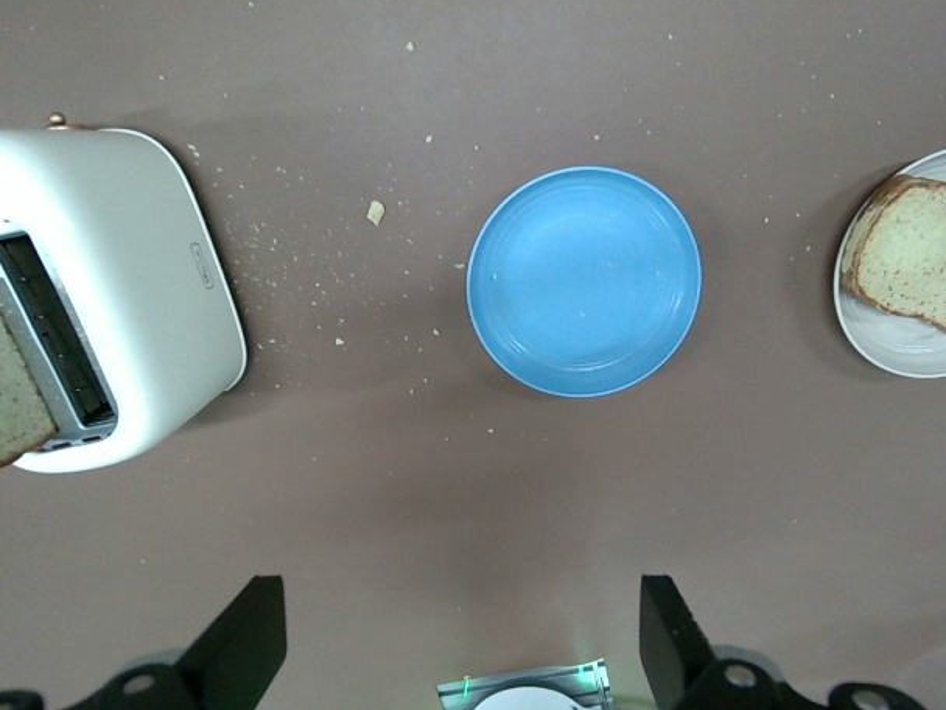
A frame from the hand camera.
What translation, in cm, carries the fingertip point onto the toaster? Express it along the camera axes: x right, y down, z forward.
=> (-23.6, -9.2, 21.8)
